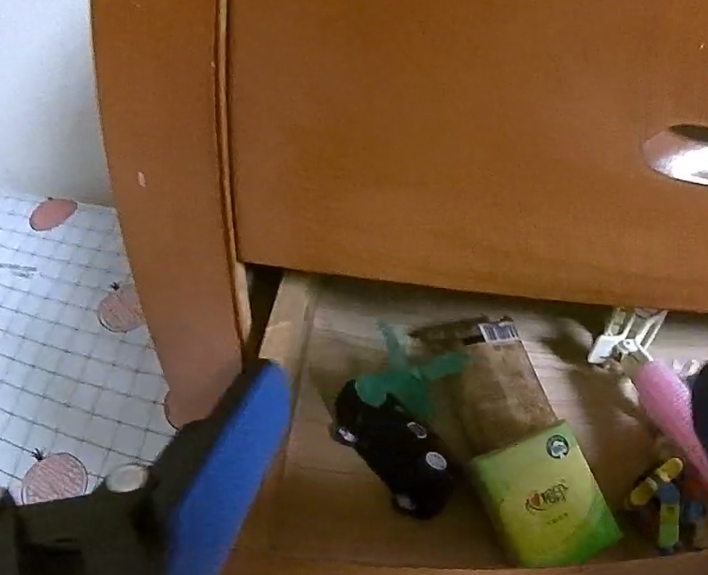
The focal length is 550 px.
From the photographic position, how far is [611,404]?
0.286m

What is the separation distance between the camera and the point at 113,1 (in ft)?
0.458

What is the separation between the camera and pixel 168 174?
0.180 meters

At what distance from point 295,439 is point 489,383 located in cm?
10.2

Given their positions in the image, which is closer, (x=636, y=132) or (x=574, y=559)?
(x=636, y=132)

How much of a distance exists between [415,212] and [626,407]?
0.191 meters

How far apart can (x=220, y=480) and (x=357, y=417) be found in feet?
0.571

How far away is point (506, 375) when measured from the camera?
0.894 ft

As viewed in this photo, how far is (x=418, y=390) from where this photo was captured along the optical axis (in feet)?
0.867

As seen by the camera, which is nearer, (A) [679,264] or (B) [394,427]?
(A) [679,264]

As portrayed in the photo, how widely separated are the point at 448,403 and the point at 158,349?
146mm

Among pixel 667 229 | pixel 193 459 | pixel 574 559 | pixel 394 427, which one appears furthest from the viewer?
pixel 394 427

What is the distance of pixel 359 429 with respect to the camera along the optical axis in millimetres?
258

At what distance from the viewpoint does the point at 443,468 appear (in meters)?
0.227

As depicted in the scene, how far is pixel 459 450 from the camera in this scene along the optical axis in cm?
25.6

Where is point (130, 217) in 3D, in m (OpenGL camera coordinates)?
(-0.086, 0.023, -0.196)

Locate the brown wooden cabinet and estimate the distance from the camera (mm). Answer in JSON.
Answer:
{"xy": [578, 31], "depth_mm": 133}

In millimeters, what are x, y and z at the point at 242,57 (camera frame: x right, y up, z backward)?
(-36, 67, -153)
